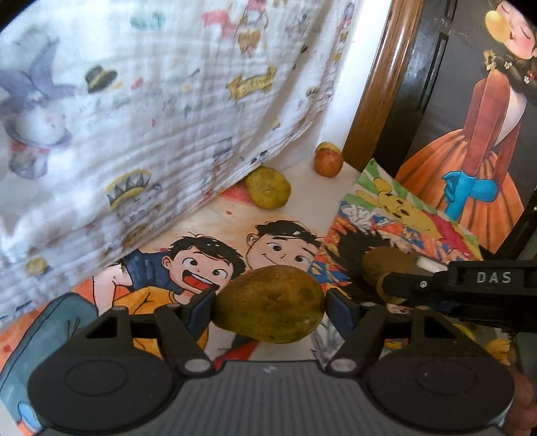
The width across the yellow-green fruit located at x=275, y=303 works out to 6 centimetres.
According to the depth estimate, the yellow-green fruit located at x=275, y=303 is 12 centimetres from the camera.
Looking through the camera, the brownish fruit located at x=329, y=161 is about 49 centimetres away.
